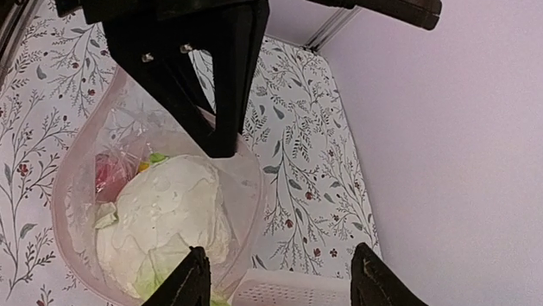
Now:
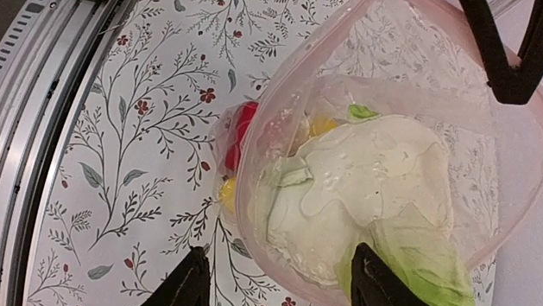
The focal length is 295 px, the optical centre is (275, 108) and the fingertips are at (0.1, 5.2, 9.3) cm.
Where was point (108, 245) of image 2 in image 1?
[21, 291]
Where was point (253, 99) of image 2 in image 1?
[108, 148]
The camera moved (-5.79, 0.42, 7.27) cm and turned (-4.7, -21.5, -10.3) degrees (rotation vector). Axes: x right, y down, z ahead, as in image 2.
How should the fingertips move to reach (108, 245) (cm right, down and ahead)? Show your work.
Match in image 1: (21, 291)
Lens distortion: too large to triangulate
Estimated depth ≈ 23.8 cm
Right of the camera ≈ -16.7 cm
Down from the camera ≈ 13.6 cm
Offset = (right, down, depth) − fingertips = (-16.7, 13.6, 23.8) − (0.1, 5.2, 9.3) = (-16.8, 8.4, 14.5) cm
Between the fingers? no
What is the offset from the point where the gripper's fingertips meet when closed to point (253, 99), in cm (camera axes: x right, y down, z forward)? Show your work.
Match in image 1: (108, 148)
Lens distortion: too large to triangulate
Estimated depth ≈ 35.2 cm
Right of the camera = (x − centre x) × depth / focal length = (253 − 275) × 35.2 / 295 = -2.6 cm
Down from the camera = (y − centre y) × depth / focal length = (99 − 108) × 35.2 / 295 = -1.1 cm
Offset = (right, down, depth) − fingertips = (-2.6, -1.1, 35.2) − (0.1, 5.2, 9.3) = (-2.7, -6.3, 25.9) cm
Between the fingers? no
